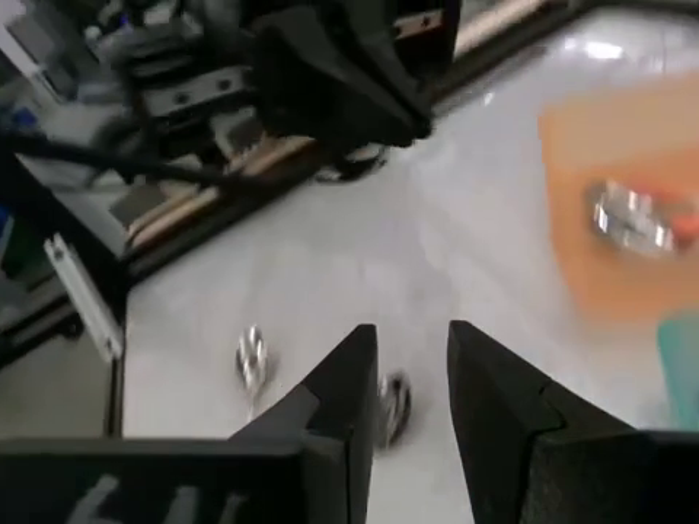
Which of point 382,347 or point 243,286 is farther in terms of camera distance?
point 243,286

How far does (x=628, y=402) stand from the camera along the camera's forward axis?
277 millimetres

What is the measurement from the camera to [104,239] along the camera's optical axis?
613 millimetres

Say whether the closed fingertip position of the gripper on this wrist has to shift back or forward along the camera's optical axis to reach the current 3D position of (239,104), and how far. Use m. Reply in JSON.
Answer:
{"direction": "forward", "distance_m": 0.117}

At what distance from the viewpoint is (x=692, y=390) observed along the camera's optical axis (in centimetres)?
25.3

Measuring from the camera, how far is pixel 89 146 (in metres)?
0.519

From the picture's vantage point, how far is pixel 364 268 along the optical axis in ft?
1.512

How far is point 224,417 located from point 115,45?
302 millimetres

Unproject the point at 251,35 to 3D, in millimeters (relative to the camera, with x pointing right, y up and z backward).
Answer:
(-42, 97, -206)

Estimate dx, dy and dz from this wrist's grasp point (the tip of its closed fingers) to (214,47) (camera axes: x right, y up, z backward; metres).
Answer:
(-0.073, 0.115, -0.103)

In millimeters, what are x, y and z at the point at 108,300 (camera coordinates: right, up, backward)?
(-297, -48, -591)

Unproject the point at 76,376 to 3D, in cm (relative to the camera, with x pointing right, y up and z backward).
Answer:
(-111.3, -46.7, -195.2)

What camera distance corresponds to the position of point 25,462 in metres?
0.036

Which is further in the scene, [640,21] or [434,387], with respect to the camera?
[640,21]

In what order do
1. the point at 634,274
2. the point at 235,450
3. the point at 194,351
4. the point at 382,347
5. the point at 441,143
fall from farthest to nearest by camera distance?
the point at 441,143 → the point at 194,351 → the point at 382,347 → the point at 634,274 → the point at 235,450

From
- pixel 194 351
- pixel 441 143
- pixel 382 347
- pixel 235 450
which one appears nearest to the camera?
pixel 235 450

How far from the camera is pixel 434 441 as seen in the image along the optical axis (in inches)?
12.26

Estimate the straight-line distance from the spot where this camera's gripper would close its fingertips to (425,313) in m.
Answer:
0.287

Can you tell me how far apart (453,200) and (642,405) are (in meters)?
0.261

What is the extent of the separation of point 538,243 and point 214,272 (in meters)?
0.365

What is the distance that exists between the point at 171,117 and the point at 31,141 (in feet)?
1.235

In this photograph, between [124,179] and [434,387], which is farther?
[124,179]

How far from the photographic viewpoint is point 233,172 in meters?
0.594

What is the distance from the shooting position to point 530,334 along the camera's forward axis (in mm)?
337

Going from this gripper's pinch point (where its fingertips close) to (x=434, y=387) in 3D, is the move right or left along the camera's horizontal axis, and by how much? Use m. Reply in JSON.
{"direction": "right", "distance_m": 0.047}

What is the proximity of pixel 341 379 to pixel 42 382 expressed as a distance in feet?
7.821

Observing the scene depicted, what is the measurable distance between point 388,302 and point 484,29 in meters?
0.468
